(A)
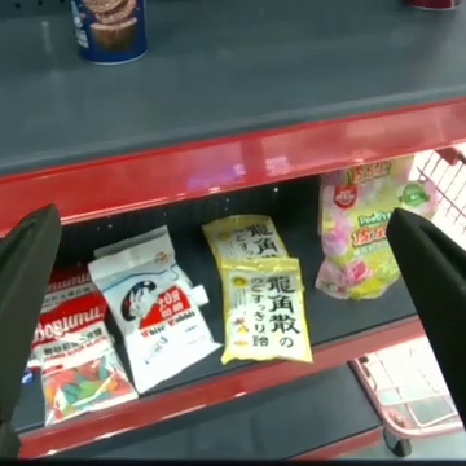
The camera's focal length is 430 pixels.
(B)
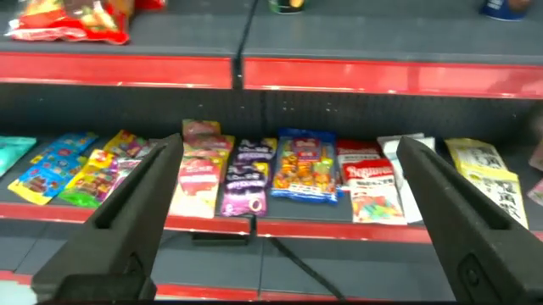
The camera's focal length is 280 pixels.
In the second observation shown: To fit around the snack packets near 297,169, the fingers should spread 16.1 centimetres.
